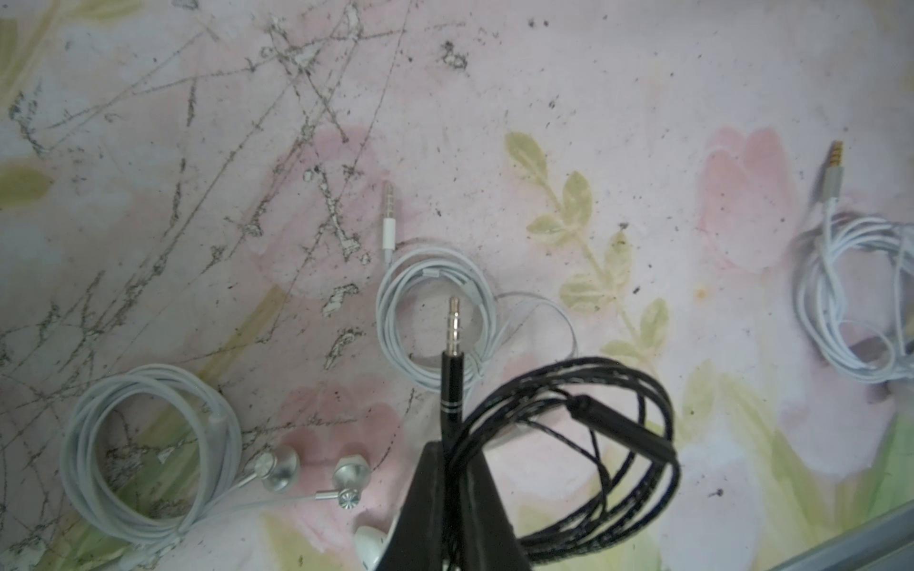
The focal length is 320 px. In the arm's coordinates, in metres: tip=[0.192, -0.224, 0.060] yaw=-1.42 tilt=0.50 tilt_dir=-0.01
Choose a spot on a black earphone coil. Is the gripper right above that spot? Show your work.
Black earphone coil: pixel (592, 445)
Going straight down, the gripper lands at: (441, 401)
Error right in the picture ~ 0.070 m
Error up in the picture ~ -0.021 m
Picture right, in the arm's axes = (cos(yaw), sin(yaw)) = (cos(-1.42), sin(-1.42)) = (0.150, -0.989)
Picture up, in the arm's axes = (-sin(yaw), cos(yaw)) = (0.989, 0.150)
Move = error right * picture right + error up * picture up = 0.070 * (0.150, -0.989) + (-0.021) * (0.989, 0.150) = (-0.010, -0.072) m
Goal = tip + move = (0.192, -0.224) + (-0.010, -0.072) = (0.182, -0.296) m
Length of the move = sqrt((-0.010)**2 + (-0.072)**2) = 0.073 m
Lined up (within 0.02 m)? 0.073 >= 0.02, so no
